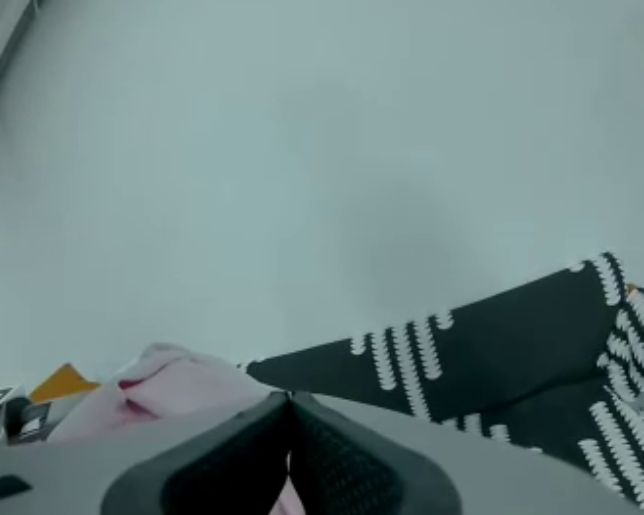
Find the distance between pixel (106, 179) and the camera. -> Approximately 103.7 cm
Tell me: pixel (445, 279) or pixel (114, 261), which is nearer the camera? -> Pixel (445, 279)
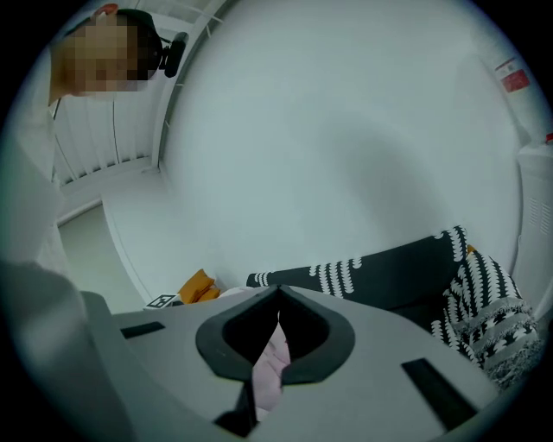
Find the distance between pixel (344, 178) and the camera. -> Approximately 51.5 cm
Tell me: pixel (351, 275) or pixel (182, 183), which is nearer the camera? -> Pixel (351, 275)
